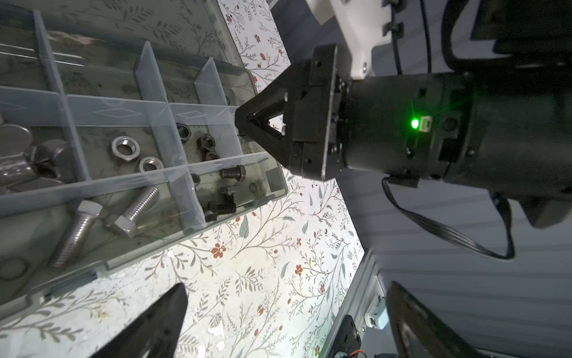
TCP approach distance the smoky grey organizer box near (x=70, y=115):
9.2 centimeters
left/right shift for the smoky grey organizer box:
left by 15.7 centimeters
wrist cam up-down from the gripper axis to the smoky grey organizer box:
up by 6.1 centimeters
